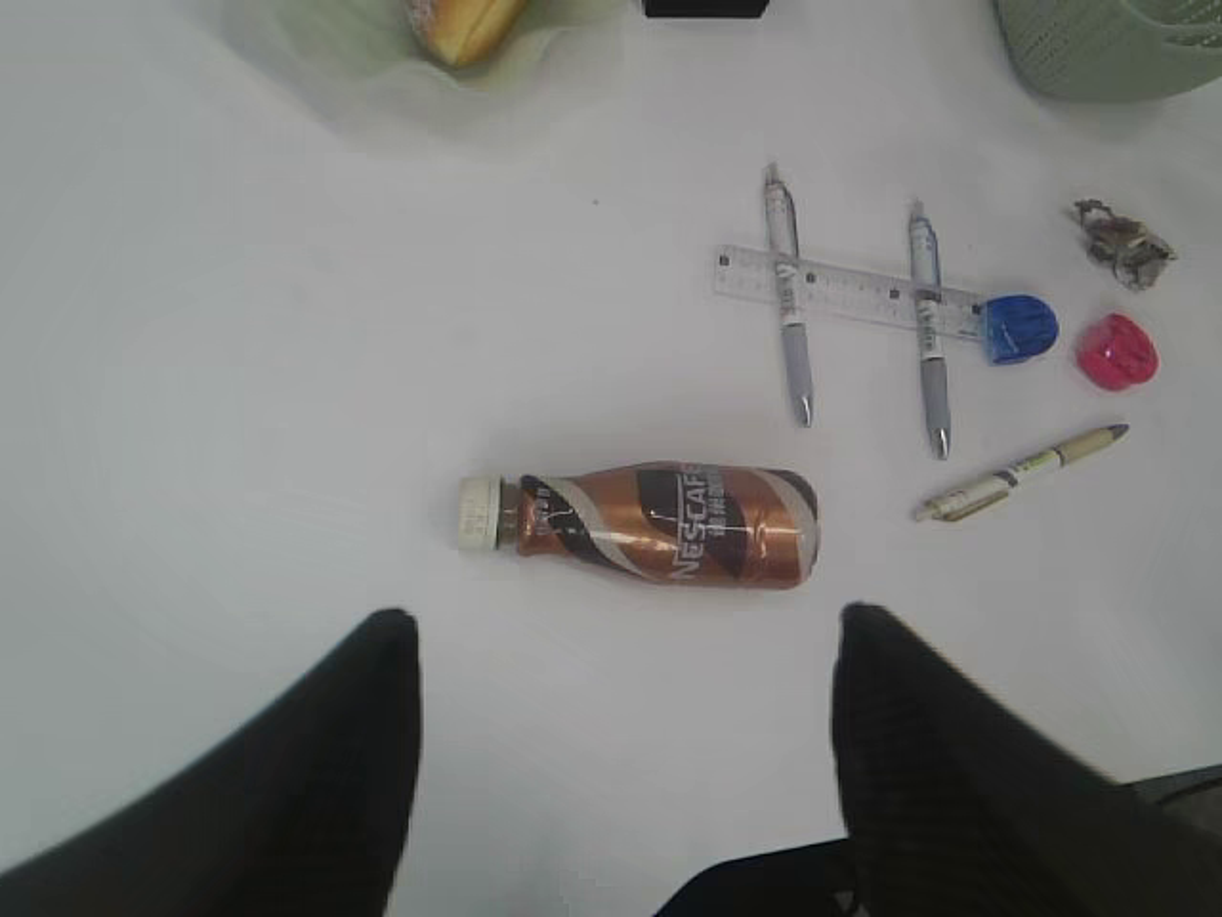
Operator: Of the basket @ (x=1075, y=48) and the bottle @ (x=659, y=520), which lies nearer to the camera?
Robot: The bottle
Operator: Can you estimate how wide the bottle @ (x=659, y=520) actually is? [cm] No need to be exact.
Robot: 5 cm
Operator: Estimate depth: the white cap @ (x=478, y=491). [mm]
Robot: 414 mm
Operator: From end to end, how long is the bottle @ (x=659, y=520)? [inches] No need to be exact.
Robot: 6 in
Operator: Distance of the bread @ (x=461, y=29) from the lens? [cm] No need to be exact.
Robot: 45 cm
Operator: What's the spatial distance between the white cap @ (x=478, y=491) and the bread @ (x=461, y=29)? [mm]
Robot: 223 mm
